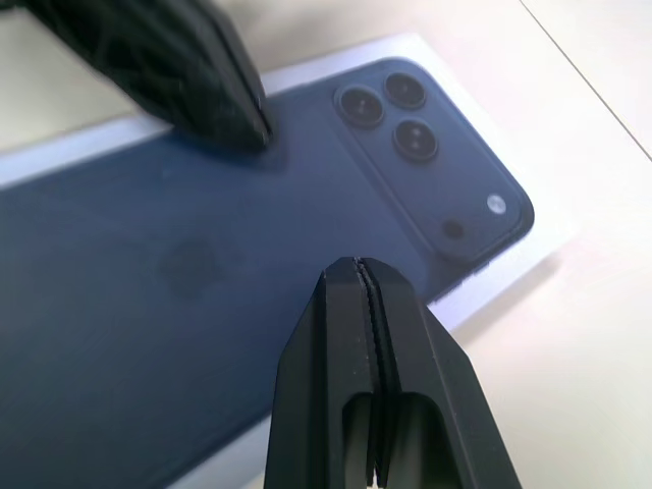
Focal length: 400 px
**In this image, is the lid at pixel (x=121, y=296) over 2.5in away from the camera?
a. No b. Yes**
b

**With the spot at pixel (x=136, y=176) as zero, what's the depth of the spot at pixel (x=620, y=115)?
a. 2in b. 3in c. 6in**
b

**I'd like the distance from the camera to the spot at pixel (x=360, y=273).
a. 13in b. 5in c. 3in d. 8in**
c

**How far does the camera sit from the spot at pixel (x=129, y=266)?
a. 4in b. 7in**
a

**Tell me the distance from the viewpoint to the spot at pixel (x=324, y=287).
a. 3in b. 5in**
a

**From this vantage point, how far off is the spot at pixel (x=192, y=73)?
a. 1in b. 4in c. 2in**
b

**Looking at this photo, what's the depth of the spot at pixel (x=214, y=413)?
a. 5in b. 3in**
b

